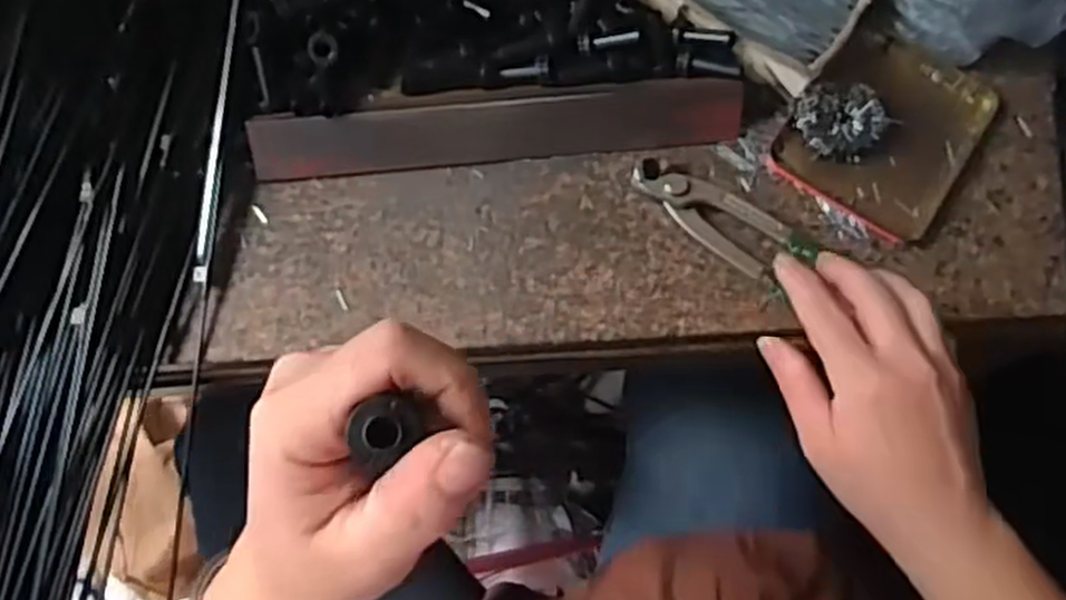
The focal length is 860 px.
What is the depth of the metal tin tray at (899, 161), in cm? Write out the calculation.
Edges: (926, 56), (837, 208)
True size ~ 10.5 cm
Apparent size = sqrt((926 - 837)**2 + (208 - 56)**2) = 176 px
Distance = focal length * true size / apparent size = 860 * 10.5 / 176 = 51.3 cm
